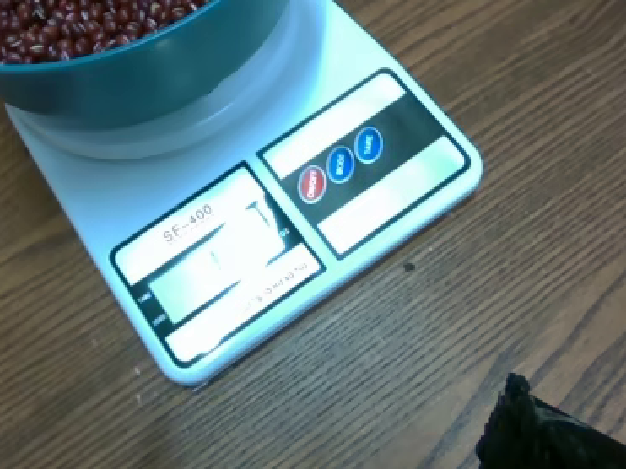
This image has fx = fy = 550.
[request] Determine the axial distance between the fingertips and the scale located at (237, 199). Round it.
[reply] That'd be 13cm.
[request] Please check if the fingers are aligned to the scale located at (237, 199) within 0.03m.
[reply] Yes.
